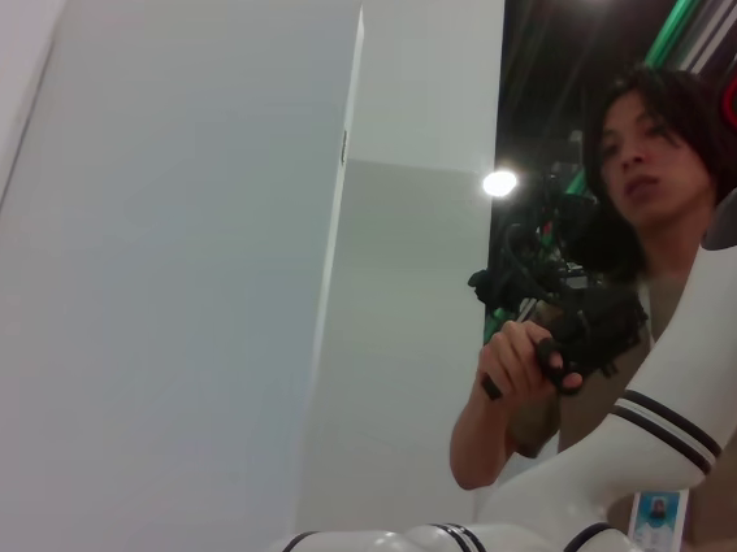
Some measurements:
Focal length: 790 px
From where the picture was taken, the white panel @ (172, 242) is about 0.887 m away.
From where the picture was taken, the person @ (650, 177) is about 1.053 m away.
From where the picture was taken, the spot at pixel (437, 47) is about 2.429 m away.
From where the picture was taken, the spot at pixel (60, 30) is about 1.010 m away.
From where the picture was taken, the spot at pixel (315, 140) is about 0.954 m away.
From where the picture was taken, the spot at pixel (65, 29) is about 1.012 m away.
